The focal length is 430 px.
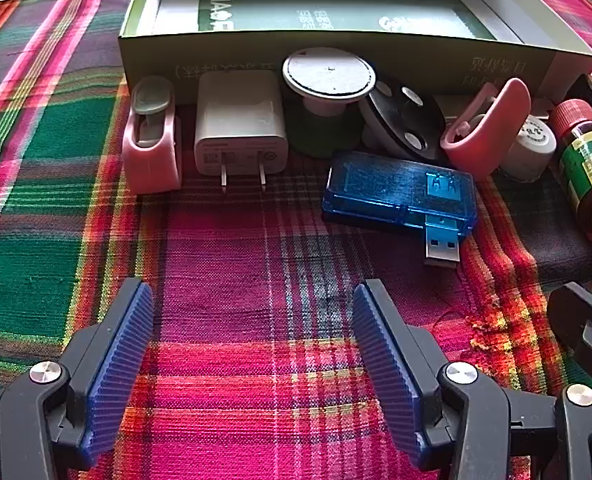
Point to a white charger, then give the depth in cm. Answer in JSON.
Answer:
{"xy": [241, 124], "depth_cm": 14.5}

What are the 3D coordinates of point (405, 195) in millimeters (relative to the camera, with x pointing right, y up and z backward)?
(37, 14, -141)

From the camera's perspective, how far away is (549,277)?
14.0 cm

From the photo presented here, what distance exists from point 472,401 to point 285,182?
10.5 cm

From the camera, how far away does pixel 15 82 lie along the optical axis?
0.600ft

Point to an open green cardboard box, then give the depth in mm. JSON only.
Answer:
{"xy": [218, 56], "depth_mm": 157}

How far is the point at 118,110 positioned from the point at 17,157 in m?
0.050

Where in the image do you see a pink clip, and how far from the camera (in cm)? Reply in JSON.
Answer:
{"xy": [152, 141], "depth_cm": 13.9}

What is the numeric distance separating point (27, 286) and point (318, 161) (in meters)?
0.116

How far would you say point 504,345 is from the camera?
0.125 meters

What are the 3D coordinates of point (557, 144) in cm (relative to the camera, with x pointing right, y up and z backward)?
(11.7, 3.7, -16.1)

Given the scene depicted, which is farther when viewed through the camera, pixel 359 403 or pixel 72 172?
pixel 72 172

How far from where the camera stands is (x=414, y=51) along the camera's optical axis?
0.164m

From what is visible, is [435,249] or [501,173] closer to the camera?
[435,249]

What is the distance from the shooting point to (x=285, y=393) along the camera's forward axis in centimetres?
11.5

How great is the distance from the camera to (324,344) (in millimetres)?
123

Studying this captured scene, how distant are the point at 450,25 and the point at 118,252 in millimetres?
235

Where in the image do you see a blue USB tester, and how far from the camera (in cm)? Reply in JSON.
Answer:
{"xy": [400, 193], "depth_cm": 14.1}

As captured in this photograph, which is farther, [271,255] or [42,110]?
[42,110]

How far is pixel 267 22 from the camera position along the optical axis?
0.218 meters

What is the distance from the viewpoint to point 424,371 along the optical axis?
0.082 meters

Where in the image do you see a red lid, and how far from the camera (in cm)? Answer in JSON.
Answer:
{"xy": [573, 114], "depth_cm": 15.8}
